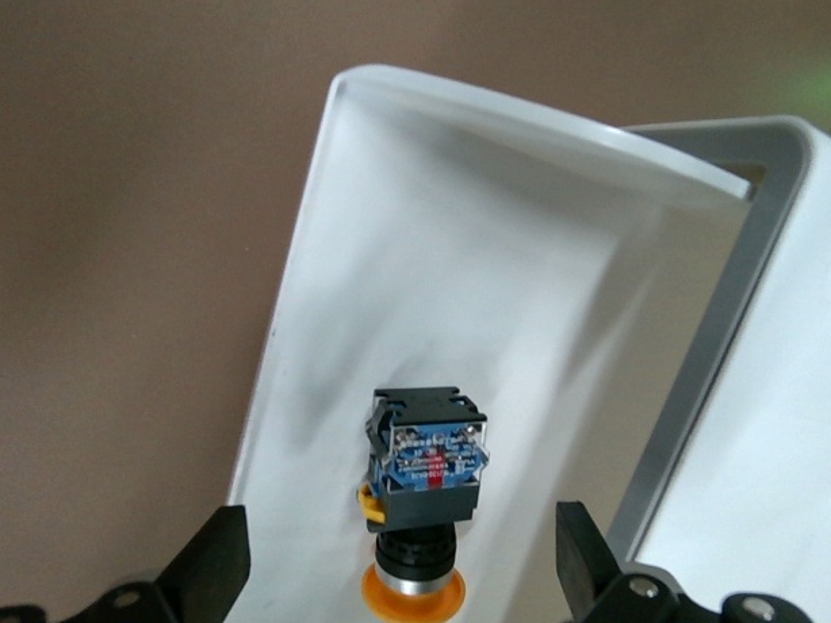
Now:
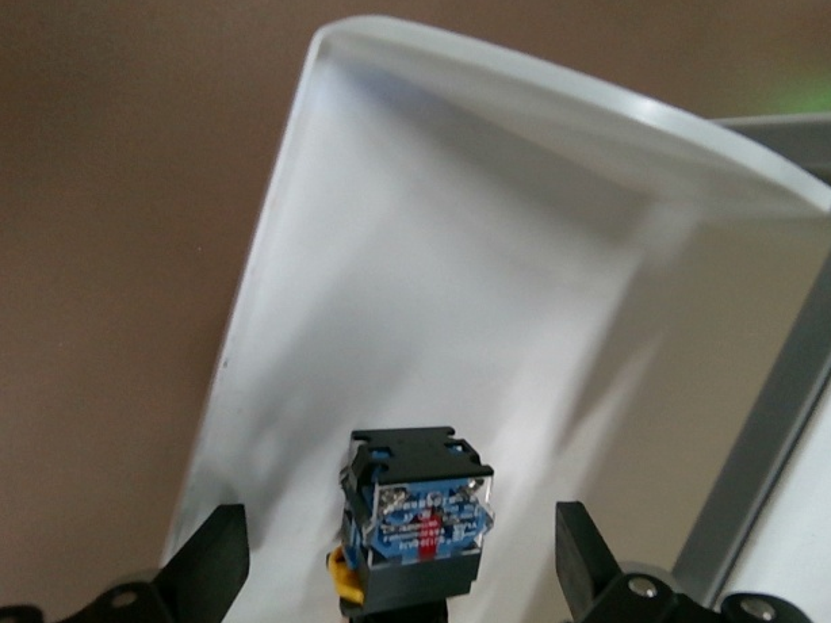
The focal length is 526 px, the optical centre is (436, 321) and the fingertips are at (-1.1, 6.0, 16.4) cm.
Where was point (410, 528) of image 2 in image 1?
[420, 462]
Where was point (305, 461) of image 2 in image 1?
[338, 413]
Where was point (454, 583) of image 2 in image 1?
[458, 509]
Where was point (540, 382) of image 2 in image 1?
[534, 349]
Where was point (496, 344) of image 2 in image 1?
[494, 317]
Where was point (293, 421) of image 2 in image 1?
[327, 381]
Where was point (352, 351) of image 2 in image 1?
[373, 324]
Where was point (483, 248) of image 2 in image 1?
[480, 238]
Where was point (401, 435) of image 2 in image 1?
[414, 393]
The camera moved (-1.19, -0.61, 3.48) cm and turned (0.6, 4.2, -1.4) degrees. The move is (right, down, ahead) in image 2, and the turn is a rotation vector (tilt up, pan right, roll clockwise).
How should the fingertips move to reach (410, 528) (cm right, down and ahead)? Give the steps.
In image 1: (420, 462)
Lens distortion: small
Without the rotation = (420, 462) rotated by (-0.6, -4.2, 1.4) degrees = (378, 468)
Shift in y = 468 − 528 = -60 px
Pixels from centre = 468 − 321 = 147 px
Depth = (focal length × move down − pixels from centre × move ahead) ÷ shift = (526 × (-0.61) − 147 × 3.48) ÷ (-60) = (-320.86 − 511.56) ÷ (-60) = -832.42 ÷ (-60) = 13.9 cm
Right of the camera = (x − centre x) × depth ÷ focal length = (410 − 436) × 13.9 ÷ 526 = -0.7 cm
Down from the camera = (y − centre y) × depth ÷ focal length = (528 − 321) × 13.9 ÷ 526 = 5.5 cm
Offset = (right, down, depth) − fingertips = (-0.7, 5.5, 13.9) − (-1.1, 6.0, 16.4) = (0.4, -0.5, -2.5) cm
If I closed now, would that point be between the fingertips? yes
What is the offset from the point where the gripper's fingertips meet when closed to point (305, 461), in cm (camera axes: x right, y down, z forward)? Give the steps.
In image 1: (338, 413)
Lens distortion: small
Without the rotation = (338, 413) rotated by (-0.6, -4.2, 1.4) degrees = (295, 417)
Shift in y = 417 − 461 = -44 px
Pixels from centre = 417 − 321 = 96 px
Depth = (focal length × move down − pixels from centre × move ahead) ÷ shift = (526 × (-0.61) − 96 × 3.48) ÷ (-44) = (-320.86 − 334.08) ÷ (-44) = -654.94 ÷ (-44) = 14.9 cm
Right of the camera = (x − centre x) × depth ÷ focal length = (305 − 436) × 14.9 ÷ 526 = -3.7 cm
Down from the camera = (y − centre y) × depth ÷ focal length = (461 − 321) × 14.9 ÷ 526 = 4.0 cm
Offset = (right, down, depth) − fingertips = (-3.7, 4.0, 14.9) − (-1.1, 6.0, 16.4) = (-2.6, -2.0, -1.5) cm
If I closed now, would that point be between the fingertips? no
